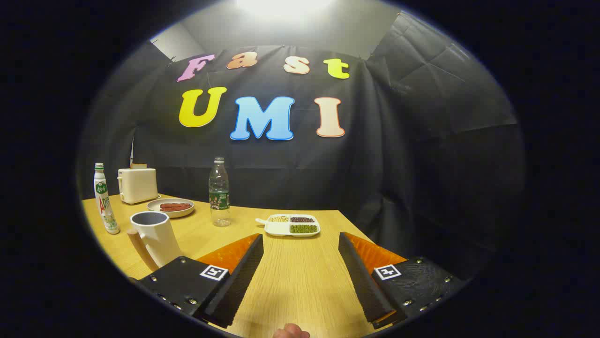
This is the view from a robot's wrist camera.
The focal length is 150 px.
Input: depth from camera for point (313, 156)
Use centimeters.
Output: 80.7cm or so.
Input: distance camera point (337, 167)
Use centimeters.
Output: Roughly 83.1cm.
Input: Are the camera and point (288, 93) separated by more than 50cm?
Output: Yes
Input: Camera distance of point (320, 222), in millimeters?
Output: About 495mm.
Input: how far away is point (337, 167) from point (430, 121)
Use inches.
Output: Approximately 23.1in.
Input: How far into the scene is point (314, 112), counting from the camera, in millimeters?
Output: About 809mm from the camera.
